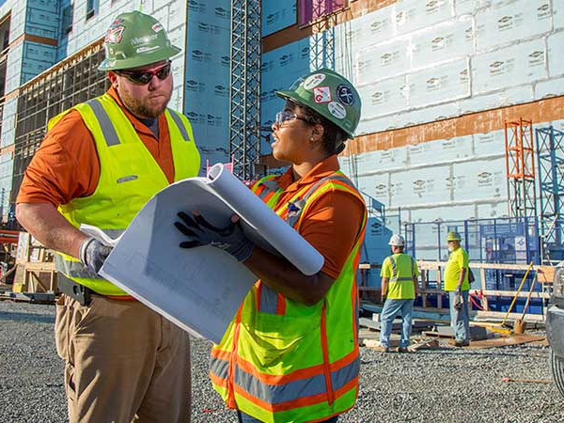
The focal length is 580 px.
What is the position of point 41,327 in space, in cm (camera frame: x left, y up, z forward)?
(450, -217, 1087)

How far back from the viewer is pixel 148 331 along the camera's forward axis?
2.14m

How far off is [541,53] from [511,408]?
52.6 feet

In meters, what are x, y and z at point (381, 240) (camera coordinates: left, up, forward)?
(-3.82, -1.10, 22.18)

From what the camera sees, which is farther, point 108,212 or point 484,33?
point 484,33

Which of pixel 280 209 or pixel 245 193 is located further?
pixel 280 209

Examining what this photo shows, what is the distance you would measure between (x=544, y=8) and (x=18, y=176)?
119ft

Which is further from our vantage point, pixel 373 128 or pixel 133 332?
pixel 373 128

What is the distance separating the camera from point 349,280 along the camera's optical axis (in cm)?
199

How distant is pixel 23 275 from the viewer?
1853cm

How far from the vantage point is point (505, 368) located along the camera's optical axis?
24.6 ft

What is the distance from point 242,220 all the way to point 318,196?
323mm

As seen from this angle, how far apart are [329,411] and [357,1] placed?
24562 mm

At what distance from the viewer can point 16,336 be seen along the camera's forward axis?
9.46 metres

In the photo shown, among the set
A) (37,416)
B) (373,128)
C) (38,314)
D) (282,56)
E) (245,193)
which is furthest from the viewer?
(282,56)

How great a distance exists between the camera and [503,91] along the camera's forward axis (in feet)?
63.0

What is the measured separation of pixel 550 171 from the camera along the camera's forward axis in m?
17.9

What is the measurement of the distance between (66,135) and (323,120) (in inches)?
35.7

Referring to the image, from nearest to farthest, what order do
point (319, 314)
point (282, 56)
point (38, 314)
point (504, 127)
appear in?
point (319, 314) → point (38, 314) → point (504, 127) → point (282, 56)

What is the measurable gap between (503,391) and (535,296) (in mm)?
9474

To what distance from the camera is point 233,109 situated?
1085 inches

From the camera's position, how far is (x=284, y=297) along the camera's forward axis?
182 centimetres

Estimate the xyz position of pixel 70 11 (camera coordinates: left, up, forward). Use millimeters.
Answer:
(15860, 14953, 43426)
